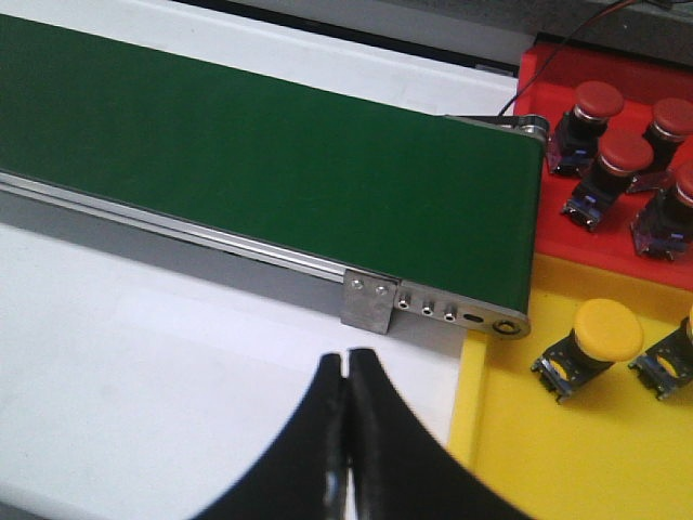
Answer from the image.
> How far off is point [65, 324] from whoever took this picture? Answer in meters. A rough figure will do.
about 0.37 meters
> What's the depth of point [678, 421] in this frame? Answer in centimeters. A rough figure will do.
about 35 centimeters
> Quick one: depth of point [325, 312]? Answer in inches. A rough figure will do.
about 15 inches
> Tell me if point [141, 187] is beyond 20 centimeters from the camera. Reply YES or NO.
YES
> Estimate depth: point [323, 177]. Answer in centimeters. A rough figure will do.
about 36 centimeters
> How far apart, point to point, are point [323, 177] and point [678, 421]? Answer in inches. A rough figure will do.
about 11 inches
